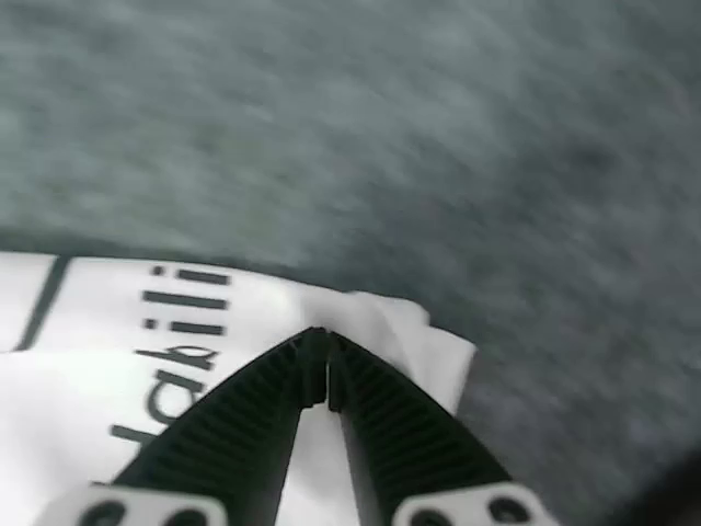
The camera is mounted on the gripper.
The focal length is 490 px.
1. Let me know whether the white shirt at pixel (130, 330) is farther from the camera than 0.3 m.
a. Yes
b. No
b
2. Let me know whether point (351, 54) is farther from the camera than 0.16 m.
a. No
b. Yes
a
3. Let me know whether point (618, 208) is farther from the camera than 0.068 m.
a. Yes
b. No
a
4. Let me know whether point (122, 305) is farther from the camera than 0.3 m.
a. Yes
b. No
b
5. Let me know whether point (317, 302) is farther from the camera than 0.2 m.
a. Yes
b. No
b
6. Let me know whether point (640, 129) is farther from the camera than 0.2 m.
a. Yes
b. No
b
